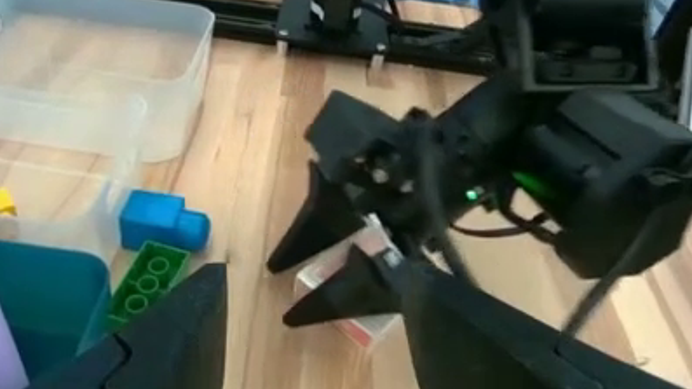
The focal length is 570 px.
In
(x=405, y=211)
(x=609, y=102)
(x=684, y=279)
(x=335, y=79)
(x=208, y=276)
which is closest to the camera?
(x=208, y=276)

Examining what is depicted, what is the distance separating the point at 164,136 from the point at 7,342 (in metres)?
0.232

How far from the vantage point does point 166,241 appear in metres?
0.371

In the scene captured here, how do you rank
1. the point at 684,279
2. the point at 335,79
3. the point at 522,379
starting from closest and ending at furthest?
the point at 522,379 < the point at 684,279 < the point at 335,79

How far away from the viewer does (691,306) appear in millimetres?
450

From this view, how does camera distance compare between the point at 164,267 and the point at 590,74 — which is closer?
the point at 590,74

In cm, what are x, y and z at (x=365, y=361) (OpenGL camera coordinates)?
(1.1, -10.4, -35.7)

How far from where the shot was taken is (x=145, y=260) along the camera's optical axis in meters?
0.357

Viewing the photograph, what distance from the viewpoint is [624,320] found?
427mm

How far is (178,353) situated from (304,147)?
446mm

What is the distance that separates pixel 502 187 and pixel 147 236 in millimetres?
227

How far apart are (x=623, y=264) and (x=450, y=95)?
14.74 inches

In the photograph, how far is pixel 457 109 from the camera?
0.333 meters

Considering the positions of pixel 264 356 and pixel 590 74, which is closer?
pixel 590 74

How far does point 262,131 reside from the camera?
0.515m

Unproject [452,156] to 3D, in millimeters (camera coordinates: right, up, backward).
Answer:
(56, 21, -316)

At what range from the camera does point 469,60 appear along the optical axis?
65.6 cm

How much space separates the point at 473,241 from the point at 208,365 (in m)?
0.394

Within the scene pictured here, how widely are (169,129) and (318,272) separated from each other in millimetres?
174

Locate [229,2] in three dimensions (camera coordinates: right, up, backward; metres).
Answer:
(-0.142, 0.231, -0.667)

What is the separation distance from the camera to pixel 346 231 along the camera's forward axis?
381mm

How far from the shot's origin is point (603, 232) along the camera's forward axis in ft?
0.876

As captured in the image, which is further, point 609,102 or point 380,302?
point 380,302
